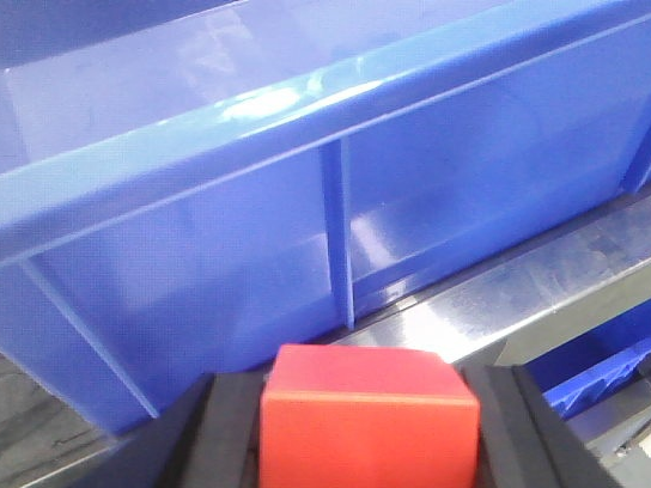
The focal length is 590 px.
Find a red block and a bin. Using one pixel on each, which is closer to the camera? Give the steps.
Red block: pixel (370, 429), depth ≈ 9.5 cm
Bin: pixel (357, 119), depth ≈ 18.6 cm
Compare the depths: 9.5 < 18.6
Answer: red block
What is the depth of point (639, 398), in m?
0.811
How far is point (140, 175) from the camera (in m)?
0.163
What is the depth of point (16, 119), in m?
0.411
